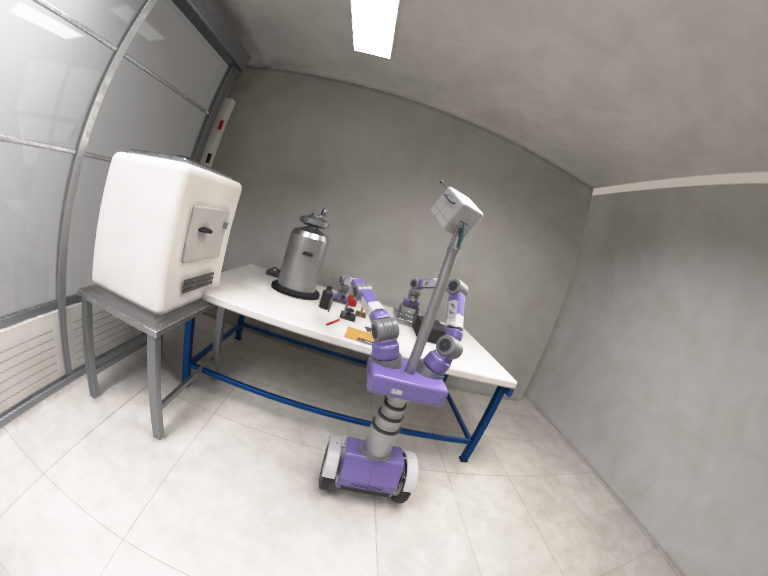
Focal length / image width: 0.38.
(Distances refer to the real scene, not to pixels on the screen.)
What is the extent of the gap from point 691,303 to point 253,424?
389.8 cm

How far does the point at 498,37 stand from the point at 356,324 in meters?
2.38

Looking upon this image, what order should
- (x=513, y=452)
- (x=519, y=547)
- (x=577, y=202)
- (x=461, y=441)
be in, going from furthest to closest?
1. (x=577, y=202)
2. (x=513, y=452)
3. (x=461, y=441)
4. (x=519, y=547)

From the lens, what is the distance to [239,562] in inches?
31.16

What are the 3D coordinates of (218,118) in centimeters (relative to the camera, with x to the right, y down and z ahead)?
(-161.2, -165.1, 220.7)

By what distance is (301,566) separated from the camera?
0.90m

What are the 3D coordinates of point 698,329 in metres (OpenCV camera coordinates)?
(2.807, 0.370, 1.508)

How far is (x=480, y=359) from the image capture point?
7.264ft

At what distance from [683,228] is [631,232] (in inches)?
31.33

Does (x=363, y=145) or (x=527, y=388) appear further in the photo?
(x=527, y=388)

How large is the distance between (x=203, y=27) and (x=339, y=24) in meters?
1.13

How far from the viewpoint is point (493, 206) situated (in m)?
3.16

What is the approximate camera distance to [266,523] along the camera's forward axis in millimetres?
1081

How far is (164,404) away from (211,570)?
1.02 meters

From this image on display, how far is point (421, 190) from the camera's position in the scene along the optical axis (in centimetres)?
308.6

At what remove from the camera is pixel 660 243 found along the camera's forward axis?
2149 millimetres

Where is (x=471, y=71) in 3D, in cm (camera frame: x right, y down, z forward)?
(75.7, -187.3, 197.8)

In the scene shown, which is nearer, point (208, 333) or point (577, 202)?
point (208, 333)

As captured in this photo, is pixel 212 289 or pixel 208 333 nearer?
pixel 212 289

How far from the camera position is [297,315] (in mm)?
1900

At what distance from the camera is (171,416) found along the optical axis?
1492 millimetres

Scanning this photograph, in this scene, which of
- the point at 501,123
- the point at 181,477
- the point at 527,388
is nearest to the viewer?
the point at 181,477

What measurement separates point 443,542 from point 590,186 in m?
4.26
